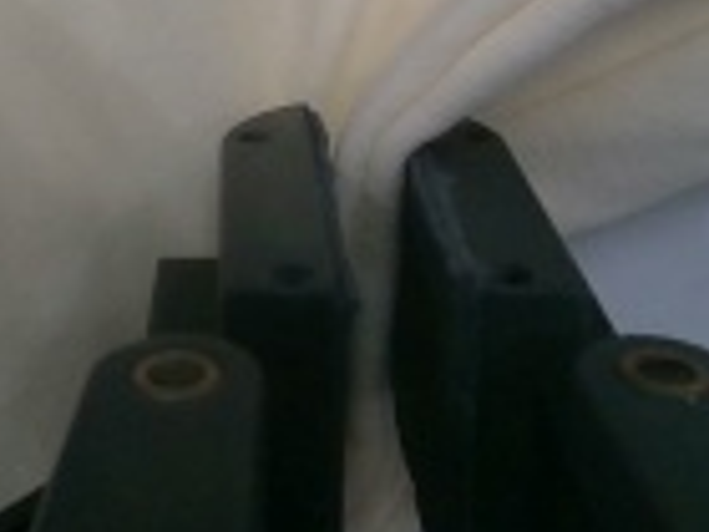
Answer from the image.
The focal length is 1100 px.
Q1. What's the range from the camera to the surface at x=139, y=2?
A1. 11.4 centimeters

Q2. What's the range from the camera to the surface at x=478, y=463?
A2. 7.9 centimeters

Q3. What's the range from the camera to the surface at x=686, y=210?
A3. 10.2 centimeters

Q4. What's the range from the camera to the surface at x=326, y=190?
A4. 8.9 centimeters

Q5. What's the range from the camera to the surface at x=427, y=88?
A5. 9.5 centimeters

Q6. What's the range from the camera to the surface at x=397, y=321?
A6. 9.4 centimeters

Q7. What distance is there between the surface at x=478, y=463 and the surface at x=427, y=88?
A7. 3.3 centimeters

